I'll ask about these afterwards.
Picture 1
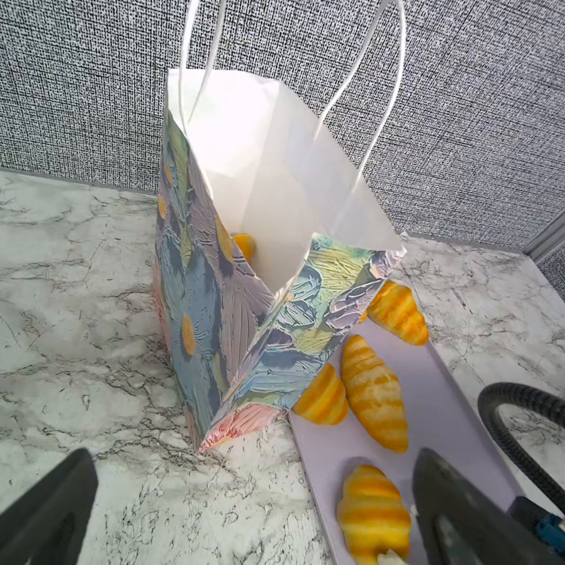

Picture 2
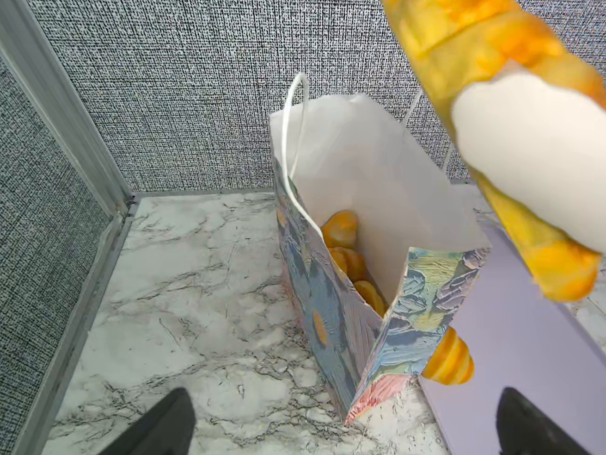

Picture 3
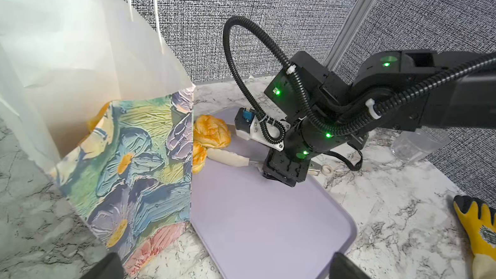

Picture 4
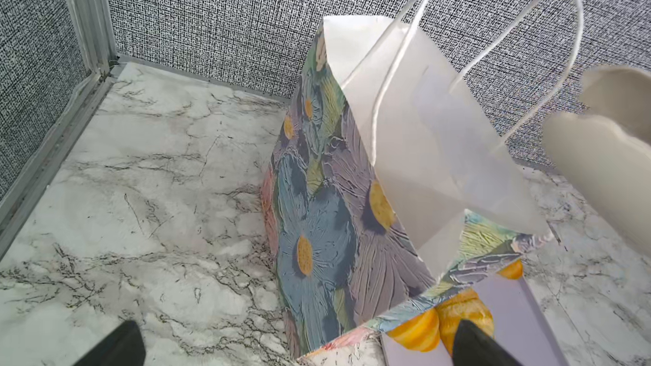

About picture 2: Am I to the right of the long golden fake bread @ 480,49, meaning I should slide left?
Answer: no
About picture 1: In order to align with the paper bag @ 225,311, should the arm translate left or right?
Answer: left
